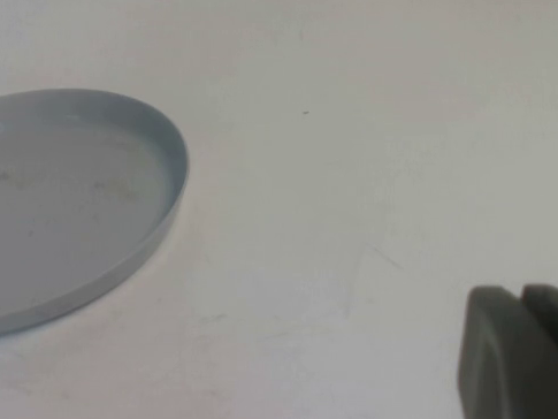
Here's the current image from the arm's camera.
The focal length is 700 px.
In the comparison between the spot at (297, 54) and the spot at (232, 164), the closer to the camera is the spot at (232, 164).
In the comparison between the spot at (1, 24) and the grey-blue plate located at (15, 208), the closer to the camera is the grey-blue plate located at (15, 208).
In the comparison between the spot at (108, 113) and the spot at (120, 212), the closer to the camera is the spot at (120, 212).
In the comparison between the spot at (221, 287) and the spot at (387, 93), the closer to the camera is the spot at (221, 287).
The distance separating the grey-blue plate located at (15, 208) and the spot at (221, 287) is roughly 12.8 cm.
